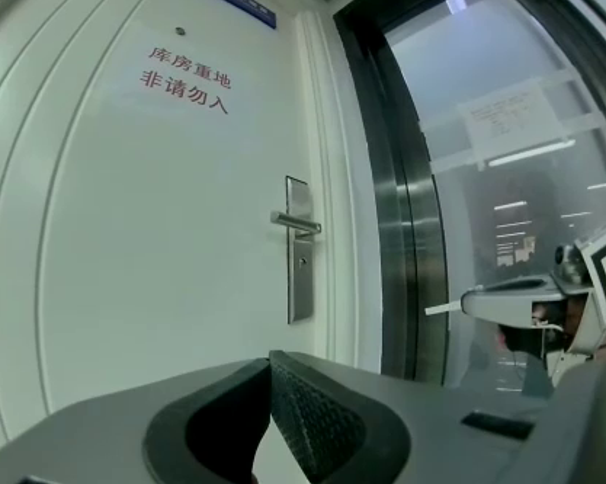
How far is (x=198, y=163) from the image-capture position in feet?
1.161

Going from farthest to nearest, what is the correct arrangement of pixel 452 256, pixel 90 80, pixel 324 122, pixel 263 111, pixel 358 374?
pixel 452 256, pixel 324 122, pixel 263 111, pixel 90 80, pixel 358 374

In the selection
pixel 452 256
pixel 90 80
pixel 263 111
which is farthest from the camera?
pixel 452 256

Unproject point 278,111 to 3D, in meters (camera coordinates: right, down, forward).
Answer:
(-0.056, -0.347, 0.531)

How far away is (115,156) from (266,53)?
1.849ft

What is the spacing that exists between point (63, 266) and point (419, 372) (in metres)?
0.991

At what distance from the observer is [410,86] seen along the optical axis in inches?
33.51

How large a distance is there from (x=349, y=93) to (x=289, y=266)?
78.7cm

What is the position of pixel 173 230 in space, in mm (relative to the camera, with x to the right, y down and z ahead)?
(-203, -20, 307)

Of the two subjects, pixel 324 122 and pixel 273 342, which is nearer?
pixel 273 342

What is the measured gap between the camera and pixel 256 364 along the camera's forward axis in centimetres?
9.3

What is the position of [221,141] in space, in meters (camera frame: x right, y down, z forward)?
(-0.157, -0.203, 0.395)

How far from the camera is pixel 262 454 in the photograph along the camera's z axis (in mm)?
318

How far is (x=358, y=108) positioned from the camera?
847 millimetres

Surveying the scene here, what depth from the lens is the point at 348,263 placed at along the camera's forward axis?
0.551 meters

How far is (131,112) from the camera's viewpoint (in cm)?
27.1

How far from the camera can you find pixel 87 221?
0.215 metres

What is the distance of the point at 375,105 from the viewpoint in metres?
0.827

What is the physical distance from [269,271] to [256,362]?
34.1 cm

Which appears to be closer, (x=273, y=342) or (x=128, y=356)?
(x=128, y=356)

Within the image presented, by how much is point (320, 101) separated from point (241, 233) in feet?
1.673

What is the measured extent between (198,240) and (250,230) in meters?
0.109

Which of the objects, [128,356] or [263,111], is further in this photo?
[263,111]
